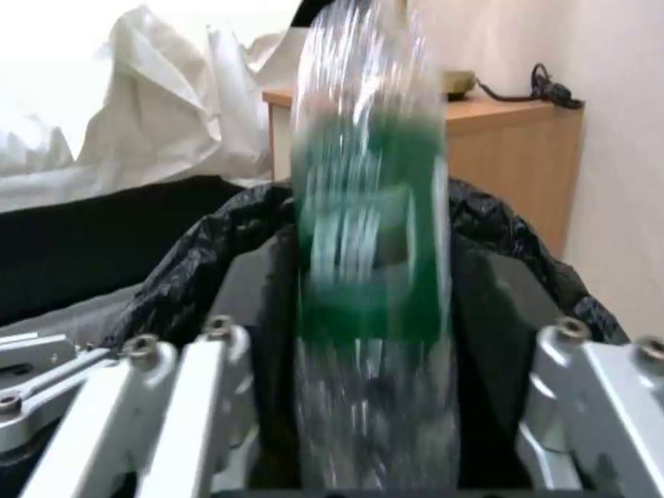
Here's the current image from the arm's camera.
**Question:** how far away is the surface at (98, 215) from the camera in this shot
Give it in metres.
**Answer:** 0.613 m

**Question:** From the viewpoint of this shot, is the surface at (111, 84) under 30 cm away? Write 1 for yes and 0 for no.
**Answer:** 0

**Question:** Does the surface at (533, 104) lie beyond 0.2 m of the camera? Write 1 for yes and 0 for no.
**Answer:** 1

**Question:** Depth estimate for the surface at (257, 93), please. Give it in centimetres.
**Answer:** 71.0 cm

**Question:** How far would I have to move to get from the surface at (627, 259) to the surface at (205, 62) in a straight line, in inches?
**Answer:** 26.8 in

